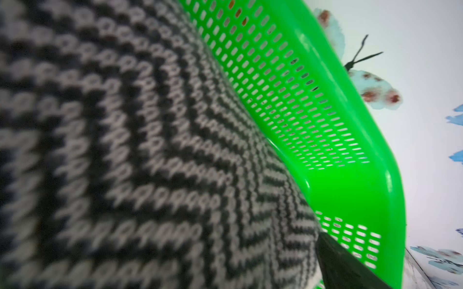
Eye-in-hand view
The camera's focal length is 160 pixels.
the basket wall near (352, 187) camera distance: 6.6 inches
which nearer pixel (421, 240) or pixel (291, 82): pixel (291, 82)
pixel (359, 34) camera depth: 5.9 inches
range to pixel (387, 207): 6.0 inches
